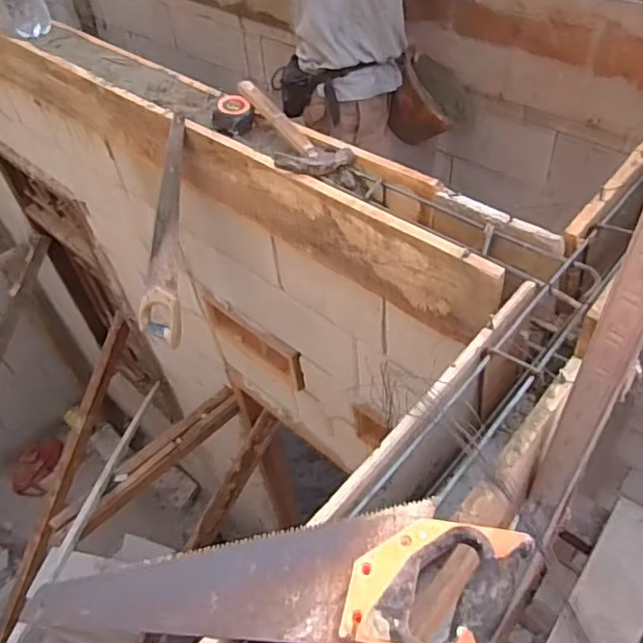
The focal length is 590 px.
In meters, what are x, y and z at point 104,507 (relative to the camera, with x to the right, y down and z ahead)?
(-0.616, 0.523, 1.724)

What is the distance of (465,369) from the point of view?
0.675 m

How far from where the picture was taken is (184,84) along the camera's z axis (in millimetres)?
1160

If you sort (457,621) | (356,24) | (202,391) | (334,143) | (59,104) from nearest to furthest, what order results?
1. (457,621)
2. (334,143)
3. (356,24)
4. (59,104)
5. (202,391)

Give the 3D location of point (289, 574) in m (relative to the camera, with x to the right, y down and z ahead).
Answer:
(-0.028, 0.222, 0.540)

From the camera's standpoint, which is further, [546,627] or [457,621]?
[546,627]

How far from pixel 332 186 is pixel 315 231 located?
0.094m

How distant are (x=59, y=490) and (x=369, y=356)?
5.882 ft

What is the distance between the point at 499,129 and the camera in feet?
5.512

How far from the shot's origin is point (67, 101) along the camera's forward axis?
1.419 m

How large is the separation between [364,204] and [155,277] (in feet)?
1.903

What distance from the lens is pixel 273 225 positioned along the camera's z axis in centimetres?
108.8

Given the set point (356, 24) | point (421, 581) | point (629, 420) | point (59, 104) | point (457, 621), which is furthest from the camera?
point (629, 420)

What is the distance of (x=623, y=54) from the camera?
1.316 metres

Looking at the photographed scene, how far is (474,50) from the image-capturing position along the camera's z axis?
1575 millimetres

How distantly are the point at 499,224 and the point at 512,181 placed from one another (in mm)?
1025

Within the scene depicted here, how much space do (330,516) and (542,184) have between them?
140.2 centimetres

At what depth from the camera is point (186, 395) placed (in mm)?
2403

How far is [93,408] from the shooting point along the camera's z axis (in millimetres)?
2442

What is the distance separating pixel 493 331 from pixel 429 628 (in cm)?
32.1

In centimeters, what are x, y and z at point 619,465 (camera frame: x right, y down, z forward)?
(109.9, 52.8, 221.1)

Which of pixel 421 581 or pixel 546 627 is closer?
pixel 421 581

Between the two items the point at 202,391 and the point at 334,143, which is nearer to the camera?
the point at 334,143
